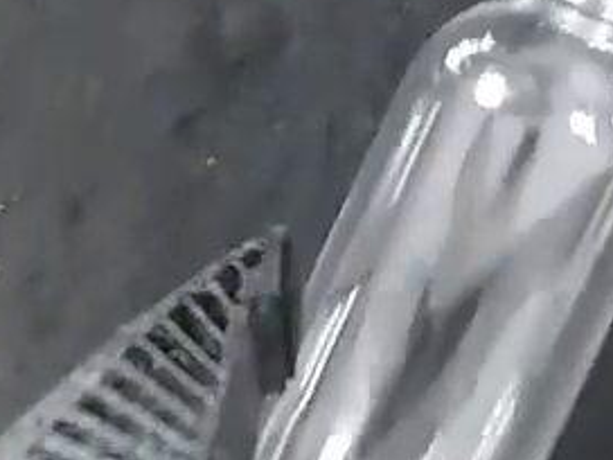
Question: Seen from the camera, which is farther off, point x=242, y=12 or point x=566, y=458?
(A) point x=242, y=12
(B) point x=566, y=458
Answer: A

Question: Guess how far point x=59, y=240 is from the lens.
(A) 12.1 cm
(B) 3.8 cm
(C) 21.5 cm
(D) 6.8 cm
Answer: C

Question: Is point x=116, y=386 more in the foreground than point x=91, y=328?
(A) Yes
(B) No
Answer: A

